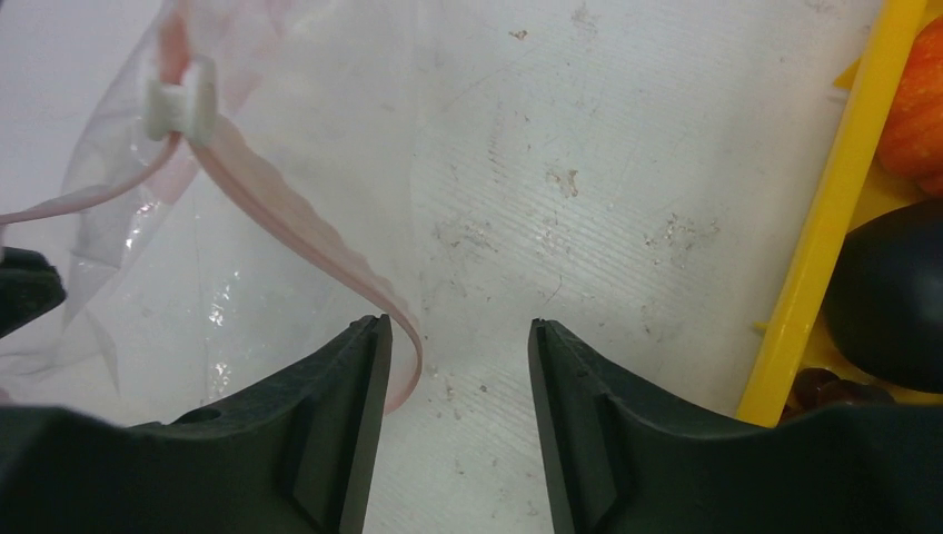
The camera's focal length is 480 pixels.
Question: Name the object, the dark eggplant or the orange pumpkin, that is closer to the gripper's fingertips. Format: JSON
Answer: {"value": "dark eggplant"}

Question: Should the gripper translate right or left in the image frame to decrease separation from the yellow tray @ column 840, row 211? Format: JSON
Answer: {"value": "right"}

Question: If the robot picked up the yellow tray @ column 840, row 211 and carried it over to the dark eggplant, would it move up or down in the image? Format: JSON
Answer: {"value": "down"}

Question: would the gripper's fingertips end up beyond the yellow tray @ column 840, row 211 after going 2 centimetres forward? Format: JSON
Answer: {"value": false}

